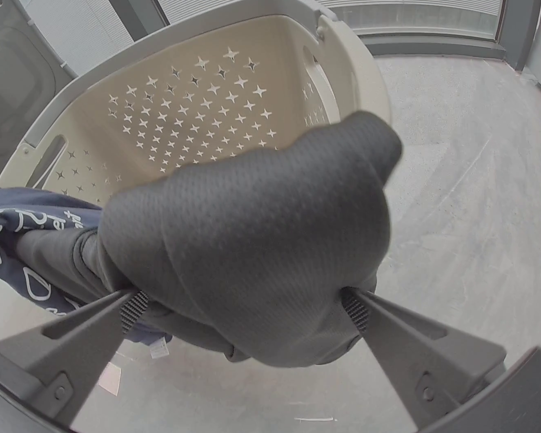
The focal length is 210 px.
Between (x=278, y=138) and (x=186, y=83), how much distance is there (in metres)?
0.165

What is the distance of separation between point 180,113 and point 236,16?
165 mm

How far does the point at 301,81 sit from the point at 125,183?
0.355 m

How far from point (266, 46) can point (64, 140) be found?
327mm

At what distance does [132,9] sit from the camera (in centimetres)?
36.2

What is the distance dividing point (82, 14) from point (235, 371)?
1.214m

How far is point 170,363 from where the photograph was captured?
34.1 centimetres

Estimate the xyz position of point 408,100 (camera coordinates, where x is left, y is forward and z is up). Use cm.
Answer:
(-41.0, 50.1, 31.2)

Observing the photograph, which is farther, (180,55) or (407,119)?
(407,119)

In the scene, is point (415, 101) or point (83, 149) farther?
point (415, 101)

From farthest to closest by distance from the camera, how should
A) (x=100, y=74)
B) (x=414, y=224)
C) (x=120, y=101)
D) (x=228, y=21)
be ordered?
(x=414, y=224), (x=120, y=101), (x=100, y=74), (x=228, y=21)

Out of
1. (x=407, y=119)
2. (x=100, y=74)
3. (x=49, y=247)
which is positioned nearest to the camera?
(x=49, y=247)

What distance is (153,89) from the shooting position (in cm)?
23.2

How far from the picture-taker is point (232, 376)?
1.054 ft

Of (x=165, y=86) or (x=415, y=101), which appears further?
(x=415, y=101)

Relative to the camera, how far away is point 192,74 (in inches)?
8.70

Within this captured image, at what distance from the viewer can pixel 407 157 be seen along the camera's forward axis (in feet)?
1.415

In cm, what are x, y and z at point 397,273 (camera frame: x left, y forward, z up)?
(-22.0, 34.5, -10.3)

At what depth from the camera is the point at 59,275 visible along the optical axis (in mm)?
110

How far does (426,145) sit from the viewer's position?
17.06 inches

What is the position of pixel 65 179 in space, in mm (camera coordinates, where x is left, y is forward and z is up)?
(305, 227, 44)

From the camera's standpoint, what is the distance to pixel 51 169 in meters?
0.203

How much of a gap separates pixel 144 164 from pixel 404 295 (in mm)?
529
